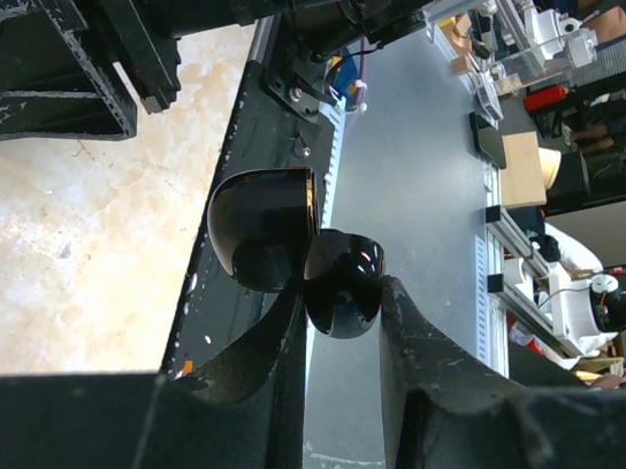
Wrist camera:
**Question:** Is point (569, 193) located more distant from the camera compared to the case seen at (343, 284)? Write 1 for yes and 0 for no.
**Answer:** 1

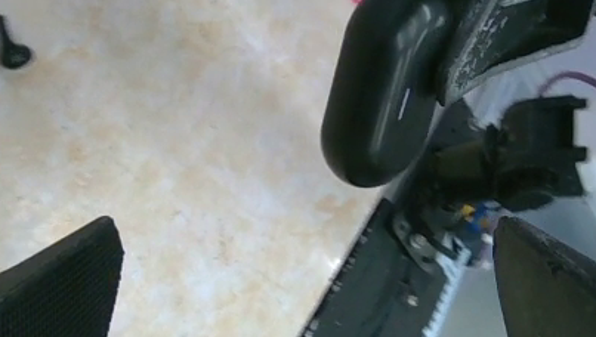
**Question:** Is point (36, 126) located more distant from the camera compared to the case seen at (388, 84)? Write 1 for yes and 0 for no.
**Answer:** 1

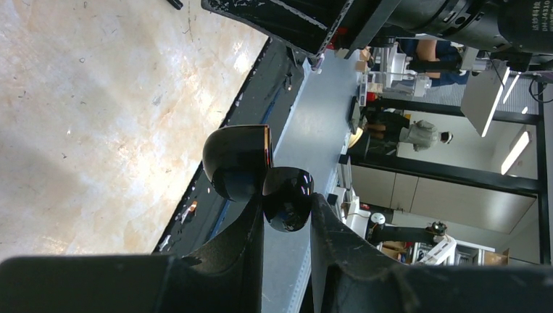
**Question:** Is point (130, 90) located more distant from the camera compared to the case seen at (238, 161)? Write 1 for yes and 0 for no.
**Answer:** 1

